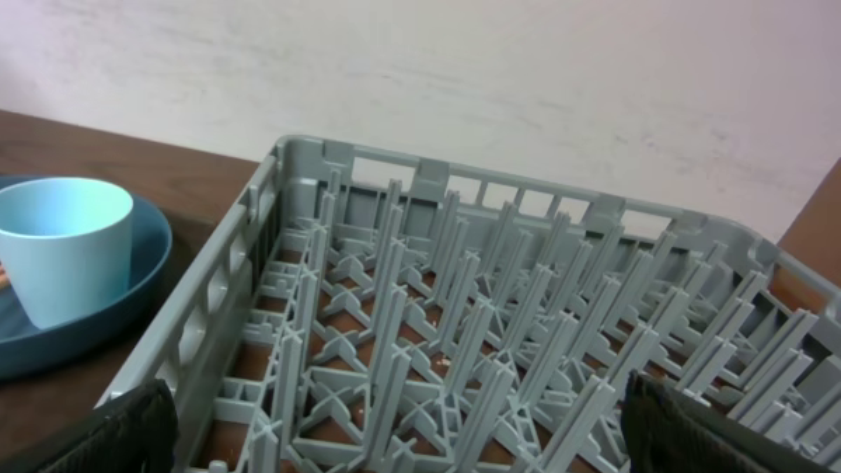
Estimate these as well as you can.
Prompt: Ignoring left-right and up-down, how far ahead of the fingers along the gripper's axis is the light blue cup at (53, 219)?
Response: 20 cm

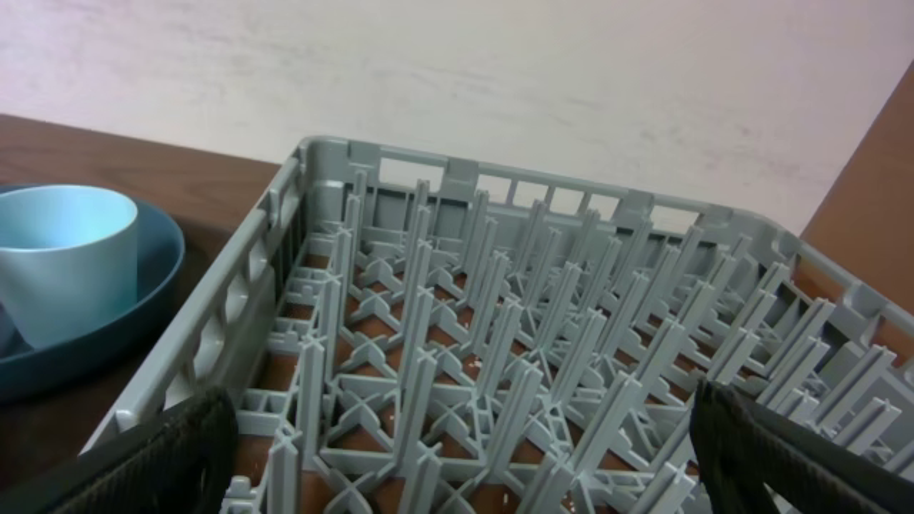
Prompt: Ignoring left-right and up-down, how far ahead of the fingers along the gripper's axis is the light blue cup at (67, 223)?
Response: 20 cm

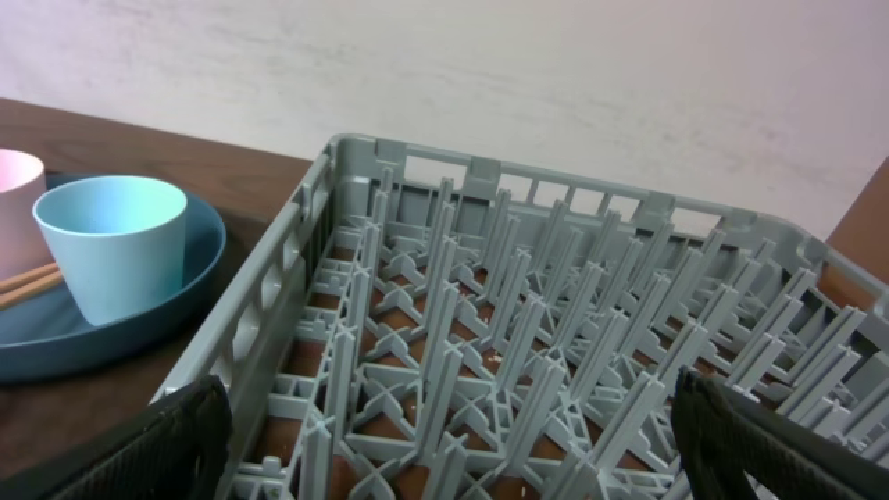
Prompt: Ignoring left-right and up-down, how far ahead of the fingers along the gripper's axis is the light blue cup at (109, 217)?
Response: 20 cm

